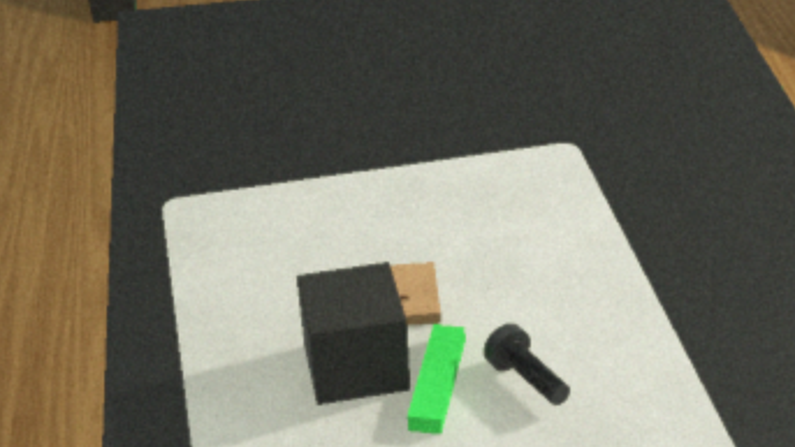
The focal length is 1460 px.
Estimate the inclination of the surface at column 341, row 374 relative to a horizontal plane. ~90°
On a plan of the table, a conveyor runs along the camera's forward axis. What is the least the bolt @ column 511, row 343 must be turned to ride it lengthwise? ~31°
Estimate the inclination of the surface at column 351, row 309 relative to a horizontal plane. ~0°
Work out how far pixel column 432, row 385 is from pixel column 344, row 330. ~0.068m
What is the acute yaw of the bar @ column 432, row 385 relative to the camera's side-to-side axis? ~78°
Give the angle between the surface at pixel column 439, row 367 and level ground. ~1°
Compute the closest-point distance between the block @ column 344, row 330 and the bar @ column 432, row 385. ~0.005m
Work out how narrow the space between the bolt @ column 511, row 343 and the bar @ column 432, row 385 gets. ~0.016m
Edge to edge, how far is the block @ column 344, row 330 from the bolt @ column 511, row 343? ~0.048m
